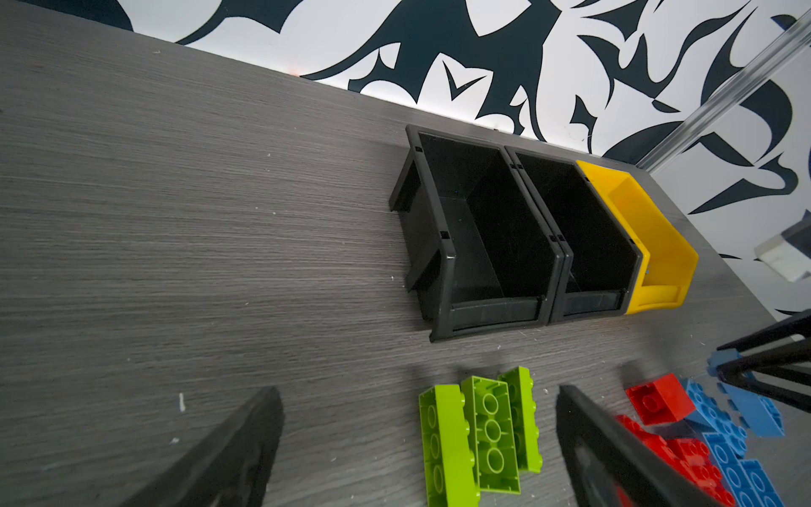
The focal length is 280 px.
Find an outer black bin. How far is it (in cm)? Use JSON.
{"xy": [485, 254], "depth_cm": 32.7}
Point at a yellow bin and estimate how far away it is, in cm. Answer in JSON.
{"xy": [668, 254], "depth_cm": 36.8}
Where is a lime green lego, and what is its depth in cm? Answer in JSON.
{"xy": [516, 377], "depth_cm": 22.3}
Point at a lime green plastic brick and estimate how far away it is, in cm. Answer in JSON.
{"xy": [449, 458], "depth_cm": 17.1}
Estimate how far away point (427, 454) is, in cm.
19.3
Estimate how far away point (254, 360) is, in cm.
19.0
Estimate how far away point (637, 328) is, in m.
0.358
